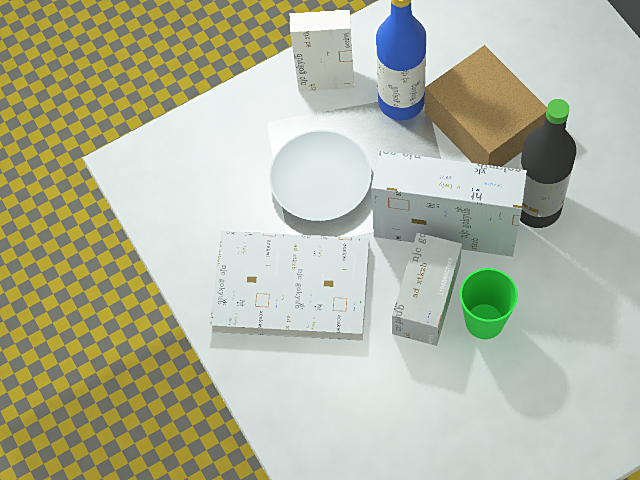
Query: Quick one: depth of the cup located at (487, 301)? Round it.
Result: 2.0 m.
Query: Estimate the true distance between the bowl located at (320, 175) and the book located at (290, 285). Round it.
Result: 0.2 m.
Query: From where this photo was taken, how far away is the bowl located at (320, 175)? Round it.
Result: 2.1 m.
Query: distance from camera to the bottle located at (547, 167)? Round it.
Result: 1.8 m.
Query: The book located at (290, 285) — depth? Round it.
Result: 2.0 m.
